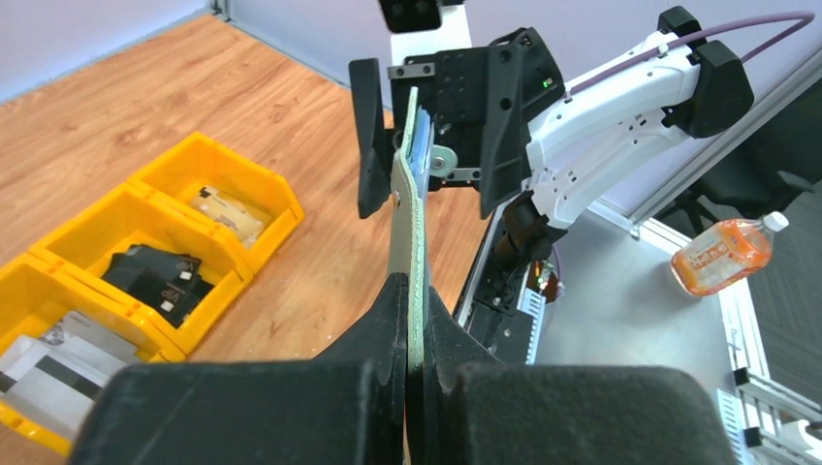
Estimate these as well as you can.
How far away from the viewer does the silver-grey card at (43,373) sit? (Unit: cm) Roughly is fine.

41

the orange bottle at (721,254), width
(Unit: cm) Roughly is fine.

11

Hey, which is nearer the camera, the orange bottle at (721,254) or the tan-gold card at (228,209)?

tan-gold card

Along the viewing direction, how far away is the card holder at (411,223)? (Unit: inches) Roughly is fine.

5

